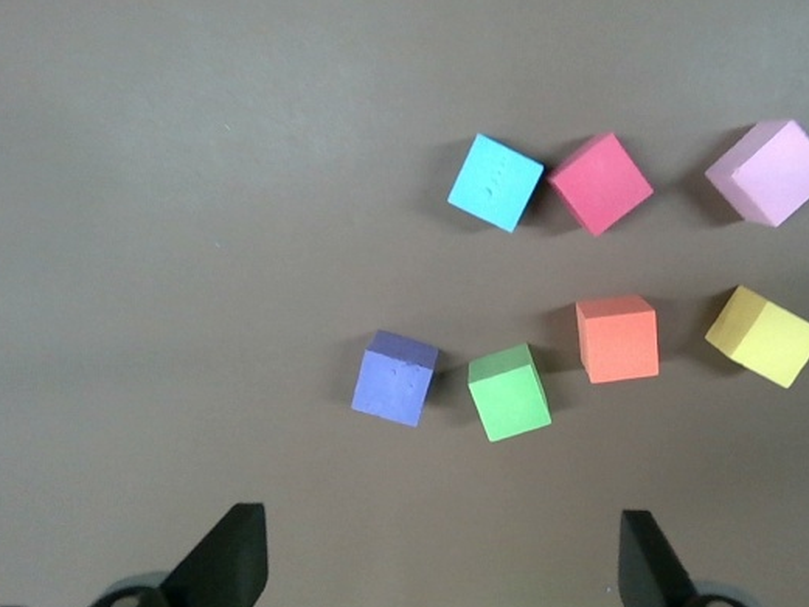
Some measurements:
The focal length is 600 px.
If the aim is to nudge the blue block seen at column 496, row 182 so it ends up further from the orange block seen at column 620, row 350, should the gripper contact the blue block seen at column 496, row 182 on its left or right side from the camera's perspective? Return JSON. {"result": "right"}
Going sideways from the left border of the picture to the blue block seen at column 496, row 182, would the path cross the orange block seen at column 620, row 350's horizontal position? Return JSON. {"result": "no"}
If the photo is trimmed a little at a time from the bottom, which of the pink block seen at column 598, row 182 or the orange block seen at column 620, row 350 gets cut off first? Return JSON. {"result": "the orange block"}
